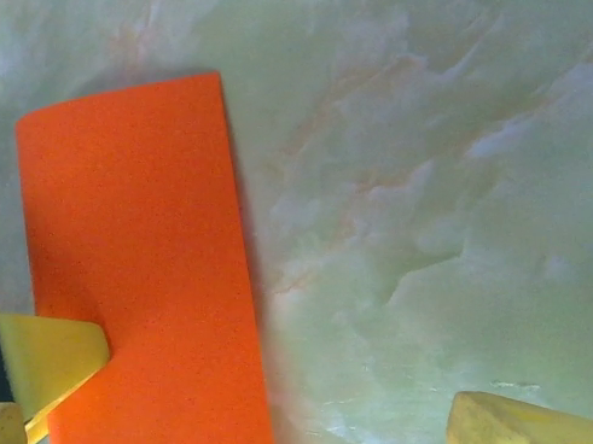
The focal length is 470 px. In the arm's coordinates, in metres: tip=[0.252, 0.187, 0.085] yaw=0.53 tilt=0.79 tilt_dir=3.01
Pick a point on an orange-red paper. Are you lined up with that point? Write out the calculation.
Orange-red paper: pixel (163, 440)
Spot straight below the gripper: (378, 350)
Offset right in the picture ≈ -0.078 m
Offset up in the picture ≈ -0.041 m
Picture right, in the arm's axes = (cos(yaw), sin(yaw)) = (cos(0.53), sin(0.53)) = (0.863, 0.506)
Picture up, in the arm's axes = (-sin(yaw), cos(yaw)) = (-0.506, 0.863)
Move = offset right × picture right + offset up × picture up = -0.078 × (0.863, 0.506) + (-0.041) × (-0.506, 0.863) = (-0.047, -0.075) m
Target = tip + move = (0.252, 0.187) + (-0.047, -0.075) = (0.205, 0.112) m
Length of the move = √((-0.047)² + (-0.075)²) = 0.089 m
Lined up (within 0.02 m)? 0.089 ≥ 0.02, so no
